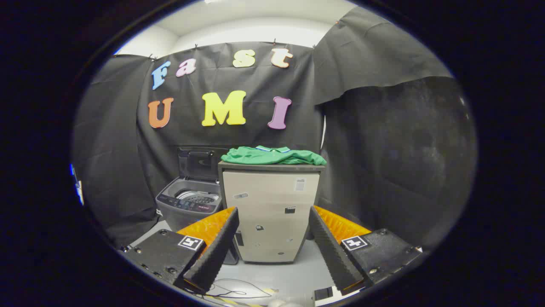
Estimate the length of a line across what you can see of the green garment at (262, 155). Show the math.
Real span: about 38.8 cm
Opposite edges: (223, 155), (321, 156)
Span in pixels = sqrt((321 - 223)^2 + (156 - 155)^2) = 98 px
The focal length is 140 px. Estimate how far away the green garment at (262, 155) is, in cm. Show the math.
Distance = focal length * real span / span in pixels = 140 * 38.8 / 98 = 55.4 cm
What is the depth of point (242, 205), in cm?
49.4
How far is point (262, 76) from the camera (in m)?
0.934
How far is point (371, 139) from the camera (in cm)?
52.0
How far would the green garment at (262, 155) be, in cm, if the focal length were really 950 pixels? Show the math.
Distance = focal length * real span / span in pixels = 950 * 38.8 / 98 = 376.1 cm
